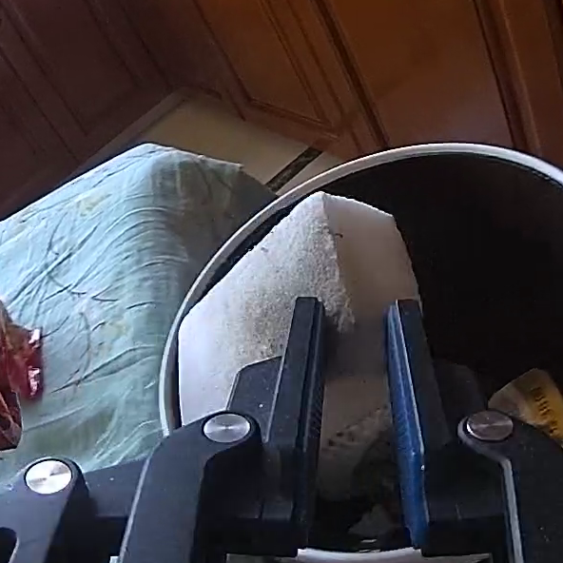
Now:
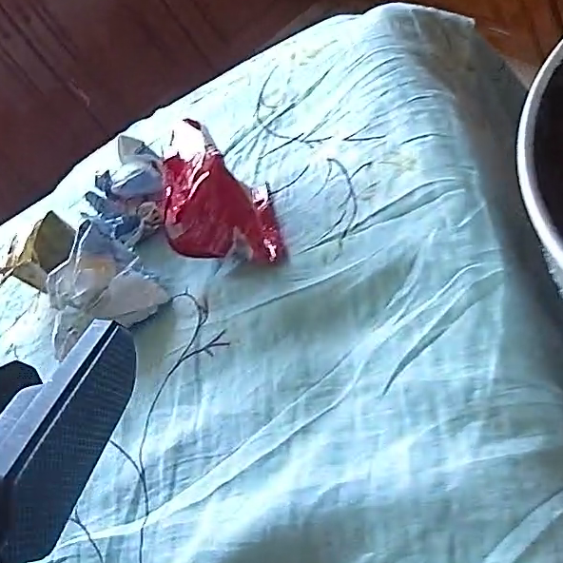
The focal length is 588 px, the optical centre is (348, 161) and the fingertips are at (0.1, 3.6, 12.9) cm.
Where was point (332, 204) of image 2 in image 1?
[76, 355]
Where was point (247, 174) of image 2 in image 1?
[30, 316]
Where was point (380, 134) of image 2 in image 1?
[115, 297]
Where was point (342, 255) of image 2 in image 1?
[74, 399]
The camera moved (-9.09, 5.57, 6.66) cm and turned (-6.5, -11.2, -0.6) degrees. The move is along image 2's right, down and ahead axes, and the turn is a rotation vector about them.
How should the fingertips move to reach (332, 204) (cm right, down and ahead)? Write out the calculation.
Same point in image 1: (76, 355)
Lens distortion: too large to triangulate
Depth by eye ≈ 27.7 cm
Right of the camera = (x - centre x) * depth / focal length = (332 - 348) * 27.7 / 588 = -0.8 cm
Down from the camera = (y - centre y) * depth / focal length = (204 - 161) * 27.7 / 588 = 2.0 cm
From the fingertips = (right, down, depth) - fingertips = (-0.8, 2.0, 27.7) - (0.1, 3.6, 12.9) = (-0.9, -1.6, 14.8) cm
If I closed now, would that point be between the fingertips? no
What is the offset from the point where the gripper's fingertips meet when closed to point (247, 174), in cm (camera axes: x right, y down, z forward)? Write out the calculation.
Same point in image 1: (30, 316)
Lens distortion: too large to triangulate
Depth by eye ≈ 33.8 cm
Right of the camera = (x - centre x) * depth / focal length = (247 - 348) * 33.8 / 588 = -5.8 cm
Down from the camera = (y - centre y) * depth / focal length = (174 - 161) * 33.8 / 588 = 0.7 cm
From the fingertips = (right, down, depth) - fingertips = (-5.8, 0.7, 33.8) - (0.1, 3.6, 12.9) = (-5.9, -2.9, 20.9) cm
If I closed now, would that point be between the fingertips? no
